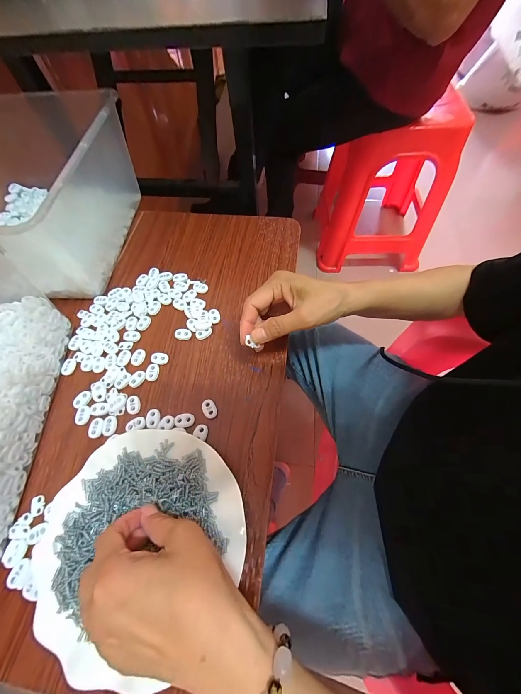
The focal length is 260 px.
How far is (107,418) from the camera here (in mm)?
308

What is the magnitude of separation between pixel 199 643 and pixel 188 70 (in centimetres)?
69.4

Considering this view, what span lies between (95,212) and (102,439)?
0.37 m

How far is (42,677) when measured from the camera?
0.22m

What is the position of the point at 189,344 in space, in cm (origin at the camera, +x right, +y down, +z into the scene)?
(-9.5, -0.3, 35.0)

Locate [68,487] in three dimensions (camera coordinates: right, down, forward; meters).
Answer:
(-0.193, 0.142, 0.264)

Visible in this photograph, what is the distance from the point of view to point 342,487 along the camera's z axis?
38.4 centimetres

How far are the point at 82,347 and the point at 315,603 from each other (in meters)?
0.44

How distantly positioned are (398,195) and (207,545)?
140.9 cm

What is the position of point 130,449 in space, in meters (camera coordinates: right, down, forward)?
(-0.138, 0.109, 0.278)

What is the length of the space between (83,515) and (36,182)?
60.2 centimetres

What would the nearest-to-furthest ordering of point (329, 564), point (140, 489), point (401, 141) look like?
point (140, 489) → point (329, 564) → point (401, 141)

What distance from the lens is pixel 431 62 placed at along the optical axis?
55.0 centimetres

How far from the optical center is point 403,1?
44.9cm

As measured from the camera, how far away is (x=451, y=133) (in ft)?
2.21

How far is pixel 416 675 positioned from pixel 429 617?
0.07 meters

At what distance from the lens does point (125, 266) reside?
41.8cm

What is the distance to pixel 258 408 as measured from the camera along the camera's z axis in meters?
0.31

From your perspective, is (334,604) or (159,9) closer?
(334,604)

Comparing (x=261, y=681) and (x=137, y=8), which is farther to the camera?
(x=137, y=8)

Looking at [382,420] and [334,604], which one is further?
[382,420]

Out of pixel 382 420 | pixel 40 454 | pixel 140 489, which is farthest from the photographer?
pixel 382 420

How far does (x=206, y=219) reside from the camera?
455 mm
